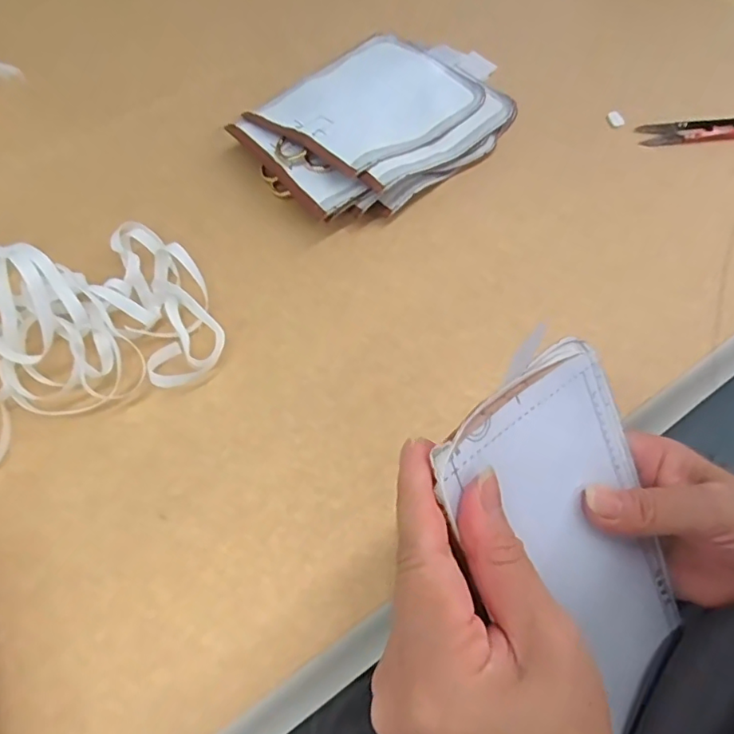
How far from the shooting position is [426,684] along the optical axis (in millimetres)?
167

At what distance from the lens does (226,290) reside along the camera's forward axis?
409 millimetres

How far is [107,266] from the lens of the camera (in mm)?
410

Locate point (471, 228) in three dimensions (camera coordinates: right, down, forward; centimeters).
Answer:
(8.3, -11.1, 43.5)

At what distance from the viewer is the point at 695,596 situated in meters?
0.28

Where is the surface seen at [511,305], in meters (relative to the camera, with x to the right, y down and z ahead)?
(0.109, -0.047, 0.412)

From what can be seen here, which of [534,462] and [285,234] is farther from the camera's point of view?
[285,234]

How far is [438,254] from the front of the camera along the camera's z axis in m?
0.43

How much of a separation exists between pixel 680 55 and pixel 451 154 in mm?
504

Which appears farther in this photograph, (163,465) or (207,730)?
(163,465)

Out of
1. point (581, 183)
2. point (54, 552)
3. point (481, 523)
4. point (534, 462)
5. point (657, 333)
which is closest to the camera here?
point (481, 523)

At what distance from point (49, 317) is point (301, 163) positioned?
21.1 centimetres

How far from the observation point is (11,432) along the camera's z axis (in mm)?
352

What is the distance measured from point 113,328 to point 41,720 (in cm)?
22.5

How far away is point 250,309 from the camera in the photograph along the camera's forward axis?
403mm

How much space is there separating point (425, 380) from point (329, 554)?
0.13 meters

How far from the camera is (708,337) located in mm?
394

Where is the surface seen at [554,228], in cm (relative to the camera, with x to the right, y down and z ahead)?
(15.2, -11.3, 44.3)

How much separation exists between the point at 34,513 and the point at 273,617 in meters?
0.16

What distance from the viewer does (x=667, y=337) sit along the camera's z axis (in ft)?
1.31

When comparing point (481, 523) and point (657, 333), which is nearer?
point (481, 523)

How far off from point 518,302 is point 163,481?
0.28 metres

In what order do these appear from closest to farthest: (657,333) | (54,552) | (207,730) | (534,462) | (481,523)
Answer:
(481,523) < (534,462) < (207,730) < (54,552) < (657,333)
